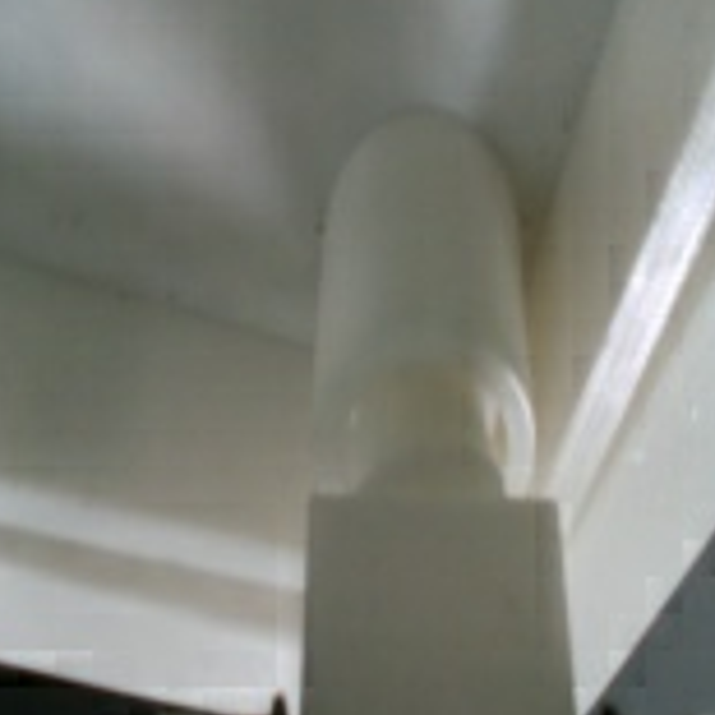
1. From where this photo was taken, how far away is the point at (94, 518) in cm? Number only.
11.4
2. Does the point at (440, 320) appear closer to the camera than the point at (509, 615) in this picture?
No.
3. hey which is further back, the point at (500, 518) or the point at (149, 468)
point at (149, 468)
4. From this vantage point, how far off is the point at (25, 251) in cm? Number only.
12.5
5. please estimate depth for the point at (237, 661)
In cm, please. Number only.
13.0
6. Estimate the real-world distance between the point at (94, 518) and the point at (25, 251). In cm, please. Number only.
3.0
